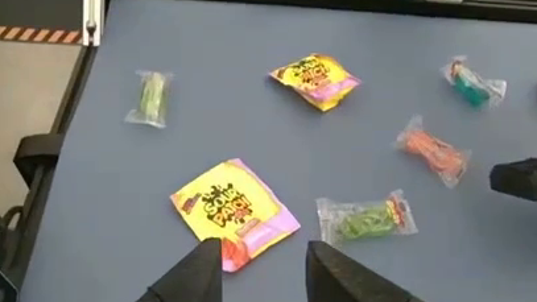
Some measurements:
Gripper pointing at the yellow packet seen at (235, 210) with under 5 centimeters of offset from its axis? no
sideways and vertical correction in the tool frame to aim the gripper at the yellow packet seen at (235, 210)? left by 5 millimeters, down by 85 millimeters
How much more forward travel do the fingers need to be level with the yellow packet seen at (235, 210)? about 212 millimeters
